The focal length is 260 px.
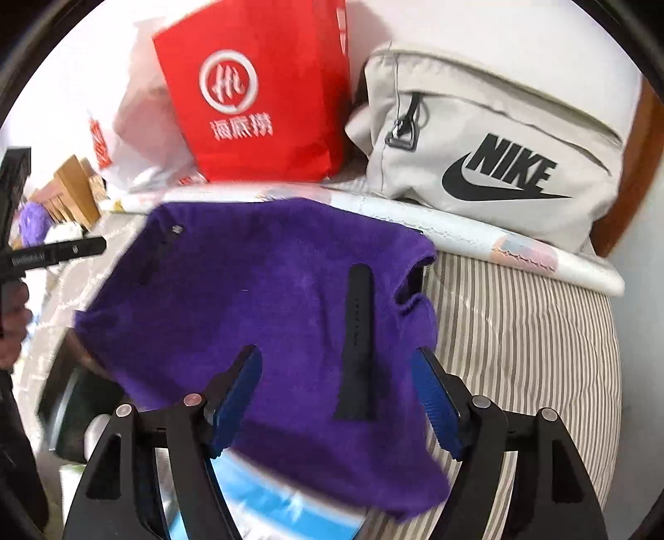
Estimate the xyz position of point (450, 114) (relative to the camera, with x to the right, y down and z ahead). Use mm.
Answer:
(105, -156, 182)

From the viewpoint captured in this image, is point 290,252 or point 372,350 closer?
point 372,350

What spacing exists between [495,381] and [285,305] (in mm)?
190

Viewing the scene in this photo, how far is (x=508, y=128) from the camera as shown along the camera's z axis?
0.540ft

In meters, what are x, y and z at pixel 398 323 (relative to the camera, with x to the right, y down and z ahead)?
(0.046, 0.031, 0.188)

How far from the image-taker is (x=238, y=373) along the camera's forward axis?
0.085 meters

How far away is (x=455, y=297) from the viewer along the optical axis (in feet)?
0.714

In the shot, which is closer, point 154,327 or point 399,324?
point 399,324

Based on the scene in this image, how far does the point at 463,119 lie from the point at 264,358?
0.892ft

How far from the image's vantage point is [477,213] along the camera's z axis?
221 mm

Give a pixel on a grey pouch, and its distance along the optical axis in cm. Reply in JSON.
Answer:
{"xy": [490, 158], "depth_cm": 18.5}

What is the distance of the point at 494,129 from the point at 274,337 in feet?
0.887

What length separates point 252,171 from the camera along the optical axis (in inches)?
12.56

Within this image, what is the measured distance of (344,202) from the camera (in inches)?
9.38

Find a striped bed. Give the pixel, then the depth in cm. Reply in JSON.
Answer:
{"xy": [531, 332], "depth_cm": 18.9}

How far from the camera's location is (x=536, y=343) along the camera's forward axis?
0.597 feet

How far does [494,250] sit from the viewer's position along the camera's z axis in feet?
0.695

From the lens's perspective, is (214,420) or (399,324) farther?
(399,324)

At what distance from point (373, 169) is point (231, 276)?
188mm
